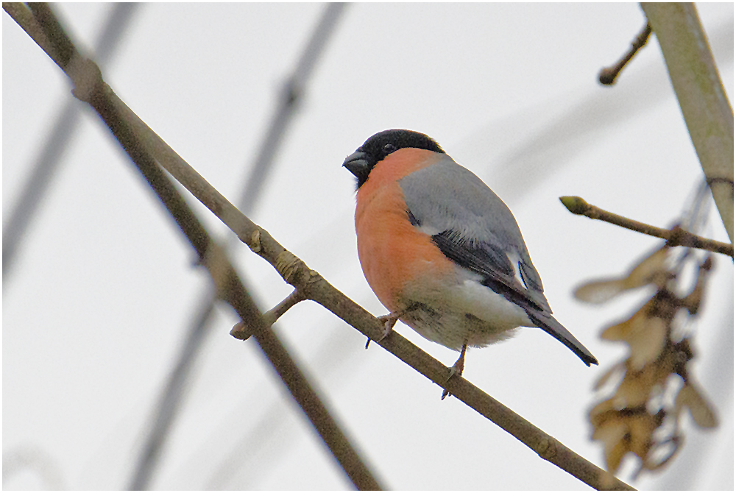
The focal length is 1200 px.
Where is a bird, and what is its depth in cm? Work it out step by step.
Position in the image: (444, 248)
Edges: (362, 146), (587, 365)
Size in pixels = sqrt((587 - 362)**2 + (365 - 146)**2) = 314 px
True size ~ 13.9 cm
Depth = focal length * true size / size in pixels = 1200 * 13.9 / 314 = 53.1 cm
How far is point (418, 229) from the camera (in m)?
0.537
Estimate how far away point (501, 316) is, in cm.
50.4
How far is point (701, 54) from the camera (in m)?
0.361
